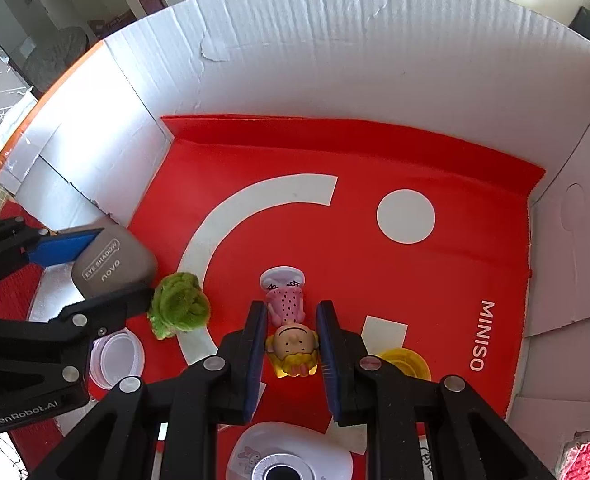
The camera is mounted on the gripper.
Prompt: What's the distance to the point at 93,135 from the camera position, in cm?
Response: 13.8

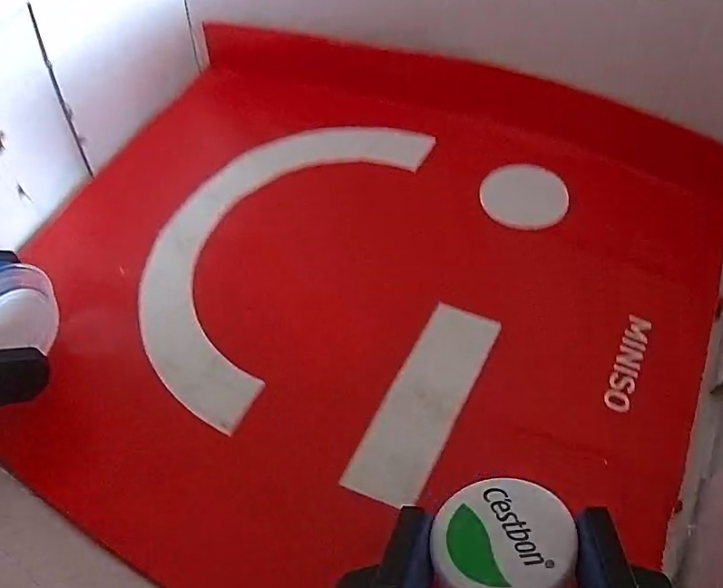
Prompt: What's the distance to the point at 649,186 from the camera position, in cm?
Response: 19.1

